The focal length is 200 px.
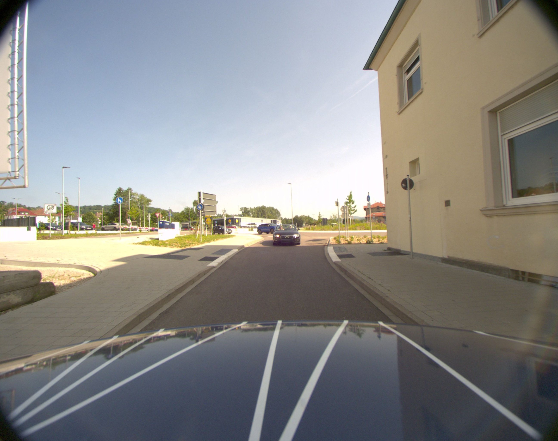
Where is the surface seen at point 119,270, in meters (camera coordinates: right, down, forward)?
(-5.16, 1.54, 6.31)

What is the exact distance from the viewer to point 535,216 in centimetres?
351

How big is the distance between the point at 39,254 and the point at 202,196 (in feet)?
56.6

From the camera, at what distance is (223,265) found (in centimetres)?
778

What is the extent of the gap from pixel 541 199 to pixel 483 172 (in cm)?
116

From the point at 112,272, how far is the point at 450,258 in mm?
9934

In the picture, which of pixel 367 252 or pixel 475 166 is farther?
pixel 367 252

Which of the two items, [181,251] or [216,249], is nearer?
[181,251]

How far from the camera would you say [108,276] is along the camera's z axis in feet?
18.8

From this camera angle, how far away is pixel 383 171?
863cm

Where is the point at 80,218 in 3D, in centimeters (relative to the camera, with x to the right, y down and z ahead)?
(-2995, -63, 2939)

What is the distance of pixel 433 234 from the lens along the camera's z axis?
5989mm

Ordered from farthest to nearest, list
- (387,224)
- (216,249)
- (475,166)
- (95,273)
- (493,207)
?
(216,249) > (387,224) > (95,273) > (475,166) > (493,207)

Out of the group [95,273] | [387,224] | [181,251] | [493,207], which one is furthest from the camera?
[181,251]

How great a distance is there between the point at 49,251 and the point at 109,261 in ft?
10.9

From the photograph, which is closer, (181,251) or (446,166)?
(446,166)

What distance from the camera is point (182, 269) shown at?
679cm

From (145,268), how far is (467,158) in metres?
9.93

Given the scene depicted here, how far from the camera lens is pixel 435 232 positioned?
589 cm

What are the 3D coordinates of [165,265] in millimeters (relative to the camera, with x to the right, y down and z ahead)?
(-4197, 1562, 7184)

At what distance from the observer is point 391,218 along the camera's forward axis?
323 inches

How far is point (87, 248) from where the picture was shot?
9338 millimetres

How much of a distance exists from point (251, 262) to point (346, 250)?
5.15 meters
